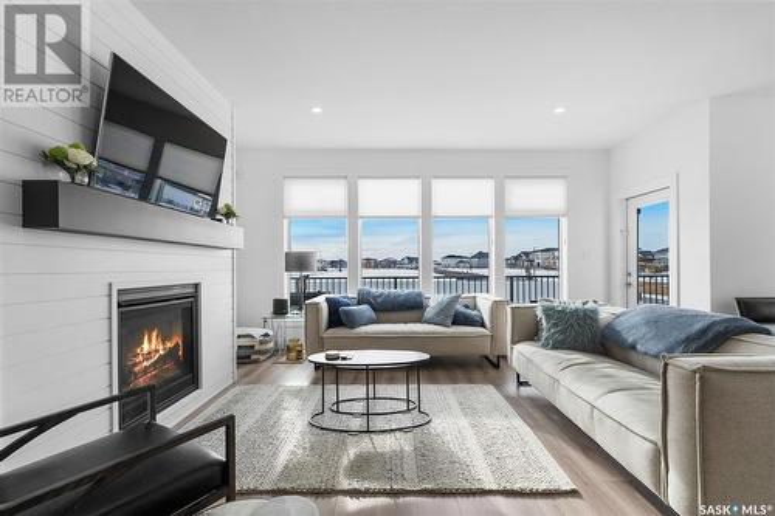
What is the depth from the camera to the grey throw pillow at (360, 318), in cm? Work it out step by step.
Opposite edges: (340, 318), (375, 314)
True span across the view ≈ 36.7 cm
Apparent span = √((375 − 340)² + (318 − 314)²) = 35 px
Focal length ≈ 500 px
Depth = focal length × true span ÷ apparent span = 500 × 36.7 ÷ 35 = 524.3 cm
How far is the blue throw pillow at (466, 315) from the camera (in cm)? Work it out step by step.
Opposite edges: (452, 320), (483, 320)
True span across the view ≈ 33.9 cm
Apparent span = 483 − 452 = 31 px
Depth = focal length × true span ÷ apparent span = 500 × 33.9 ÷ 31 = 546.8 cm
